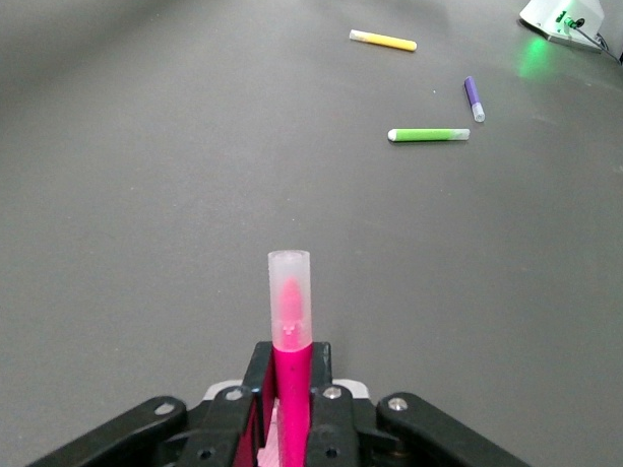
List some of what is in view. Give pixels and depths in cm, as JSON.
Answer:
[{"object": "pink marker", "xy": [293, 333], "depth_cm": 14.0}]

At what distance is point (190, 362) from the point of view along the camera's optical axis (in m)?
0.28

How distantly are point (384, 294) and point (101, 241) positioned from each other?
9.84 inches

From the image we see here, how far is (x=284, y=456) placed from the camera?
14.9cm

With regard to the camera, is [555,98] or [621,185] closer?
[621,185]

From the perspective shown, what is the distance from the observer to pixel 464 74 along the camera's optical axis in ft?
2.38

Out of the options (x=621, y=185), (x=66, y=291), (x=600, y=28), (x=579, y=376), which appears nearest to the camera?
(x=66, y=291)

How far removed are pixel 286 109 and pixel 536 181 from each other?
1.167ft

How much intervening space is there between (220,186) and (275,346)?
0.29 meters

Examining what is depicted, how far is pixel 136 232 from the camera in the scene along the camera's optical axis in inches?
13.64

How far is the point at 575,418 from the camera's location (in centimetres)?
31.2

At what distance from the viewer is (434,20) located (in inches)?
35.31

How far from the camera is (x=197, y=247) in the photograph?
0.35 m

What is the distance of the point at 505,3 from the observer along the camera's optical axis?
113.8 cm

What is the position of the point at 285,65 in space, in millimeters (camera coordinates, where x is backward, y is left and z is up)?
(-605, 41, 259)

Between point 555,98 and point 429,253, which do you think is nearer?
point 429,253

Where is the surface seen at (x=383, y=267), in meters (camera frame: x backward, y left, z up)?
(-0.378, -0.069, -0.033)

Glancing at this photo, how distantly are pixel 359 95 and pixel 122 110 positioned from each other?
324 millimetres
